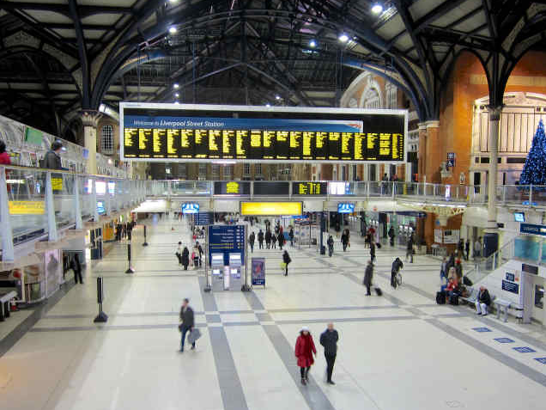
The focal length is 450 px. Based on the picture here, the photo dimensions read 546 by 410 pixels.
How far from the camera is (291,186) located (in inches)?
848

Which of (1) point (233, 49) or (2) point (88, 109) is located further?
(1) point (233, 49)

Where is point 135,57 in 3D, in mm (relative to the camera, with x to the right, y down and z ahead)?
(-8312, -8905, 26808)

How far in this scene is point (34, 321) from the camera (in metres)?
14.1

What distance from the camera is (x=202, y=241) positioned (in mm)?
33451

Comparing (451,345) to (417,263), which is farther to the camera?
(417,263)

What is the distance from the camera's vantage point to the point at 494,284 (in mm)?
16529

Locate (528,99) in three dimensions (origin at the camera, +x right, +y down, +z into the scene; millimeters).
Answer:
(16245, -6720, 28587)

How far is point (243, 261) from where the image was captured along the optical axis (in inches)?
750

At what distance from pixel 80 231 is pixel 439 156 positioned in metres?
25.5

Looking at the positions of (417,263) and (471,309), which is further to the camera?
(417,263)

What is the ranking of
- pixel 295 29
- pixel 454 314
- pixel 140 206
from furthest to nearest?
pixel 295 29, pixel 140 206, pixel 454 314

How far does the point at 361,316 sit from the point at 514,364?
4.87 metres

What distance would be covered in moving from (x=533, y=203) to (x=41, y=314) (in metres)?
20.4

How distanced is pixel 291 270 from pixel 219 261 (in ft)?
18.1

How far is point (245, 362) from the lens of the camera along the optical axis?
11000 mm

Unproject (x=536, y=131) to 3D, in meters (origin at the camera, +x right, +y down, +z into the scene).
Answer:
(14.23, -3.94, 24.25)

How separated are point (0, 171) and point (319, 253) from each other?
25.3m

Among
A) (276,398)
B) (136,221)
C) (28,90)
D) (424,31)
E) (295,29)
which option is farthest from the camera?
(136,221)

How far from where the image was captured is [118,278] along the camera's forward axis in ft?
68.4

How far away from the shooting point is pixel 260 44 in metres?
37.7

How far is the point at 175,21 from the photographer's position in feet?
80.8

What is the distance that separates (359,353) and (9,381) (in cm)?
826
